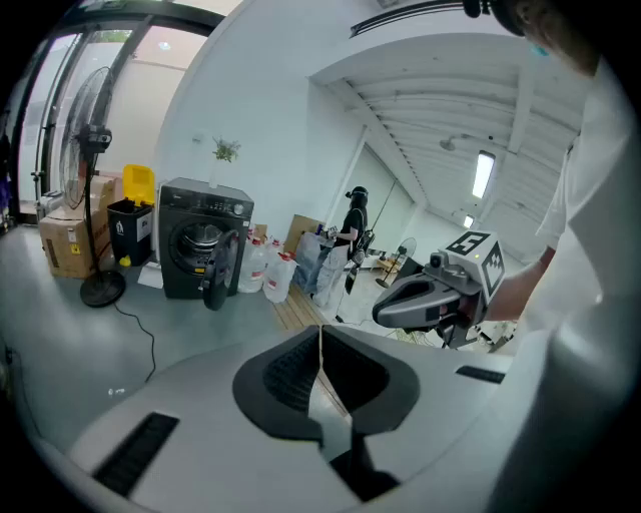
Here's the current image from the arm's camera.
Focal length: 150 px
[request] From where the camera is, is the point at (x=318, y=174) the more distant one compared to the point at (x=414, y=234)? True or false?
[reply] false
[request] What's the range from the camera to the point at (x=217, y=272)? Answer in a sentence.
[reply] The point at (x=217, y=272) appears at a camera distance of 0.70 metres.
[request] How far into the scene is the point at (x=432, y=195), counting from the camera? Answer in a sentence.
[reply] The point at (x=432, y=195) sits 3.82 metres from the camera.
[request] How much further from the lens than the point at (x=352, y=347) is the point at (x=347, y=169)? Answer in a sentence.
[reply] The front-to-back separation from the point at (x=352, y=347) back to the point at (x=347, y=169) is 2.12 metres.
[request] Work out how far the point at (x=342, y=184) is from the camera's viewpoint. Answer in a sentence.
[reply] The camera is separated from the point at (x=342, y=184) by 2.28 metres.
[request] Work out how far the point at (x=352, y=347) is from the point at (x=414, y=234). Answer in a sentence.
[reply] Going straight from the point at (x=352, y=347) to the point at (x=414, y=234) covers 5.98 metres.
[request] How much is the distance from the point at (x=217, y=272) to the point at (x=347, y=169)? Answer in a sentence.
[reply] In the real scene, the point at (x=217, y=272) and the point at (x=347, y=169) are separated by 2.30 metres, point to point.
[request] I'm wondering how far the point at (x=432, y=195) is from the point at (x=342, y=184). Answer in a sentence.
[reply] The point at (x=432, y=195) lies at a distance from the point at (x=342, y=184) of about 3.50 metres.
